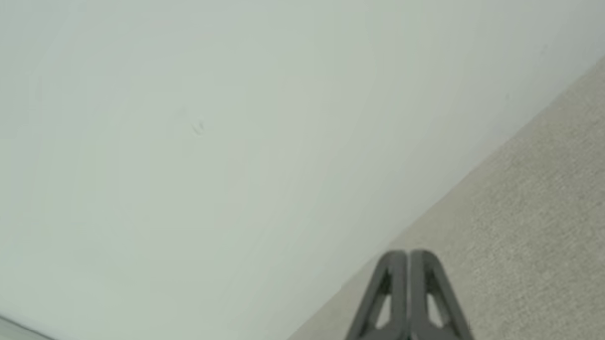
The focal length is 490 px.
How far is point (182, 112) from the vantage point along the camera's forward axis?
0.73m

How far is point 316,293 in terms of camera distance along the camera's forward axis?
84.2 cm

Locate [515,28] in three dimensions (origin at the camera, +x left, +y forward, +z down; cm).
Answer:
(-24.8, 55.7, -16.8)

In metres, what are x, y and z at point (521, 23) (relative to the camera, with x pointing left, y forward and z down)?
(-0.254, 0.553, -0.173)

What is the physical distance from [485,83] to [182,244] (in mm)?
550

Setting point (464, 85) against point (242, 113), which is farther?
point (242, 113)

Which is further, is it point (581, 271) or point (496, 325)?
point (496, 325)

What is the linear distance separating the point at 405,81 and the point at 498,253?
34.6 cm

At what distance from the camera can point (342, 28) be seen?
0.61m

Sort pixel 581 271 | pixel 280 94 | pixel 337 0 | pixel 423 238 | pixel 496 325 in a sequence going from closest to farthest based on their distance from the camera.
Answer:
pixel 581 271 → pixel 496 325 → pixel 423 238 → pixel 337 0 → pixel 280 94

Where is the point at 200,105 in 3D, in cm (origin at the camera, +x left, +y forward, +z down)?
(13.3, 71.7, -8.5)

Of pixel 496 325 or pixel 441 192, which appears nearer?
pixel 496 325

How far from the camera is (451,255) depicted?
0.38 m

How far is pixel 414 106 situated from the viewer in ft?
2.08

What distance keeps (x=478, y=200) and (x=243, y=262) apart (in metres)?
0.53

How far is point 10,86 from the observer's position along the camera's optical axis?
78.4 centimetres

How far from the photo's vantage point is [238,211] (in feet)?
2.60

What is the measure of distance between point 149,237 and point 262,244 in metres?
0.19

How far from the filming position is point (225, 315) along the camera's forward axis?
0.93 meters

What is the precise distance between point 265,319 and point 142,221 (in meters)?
0.27

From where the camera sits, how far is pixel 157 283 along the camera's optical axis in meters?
0.92

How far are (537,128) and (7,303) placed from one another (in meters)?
1.07

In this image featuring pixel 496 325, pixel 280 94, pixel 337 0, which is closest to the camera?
pixel 496 325
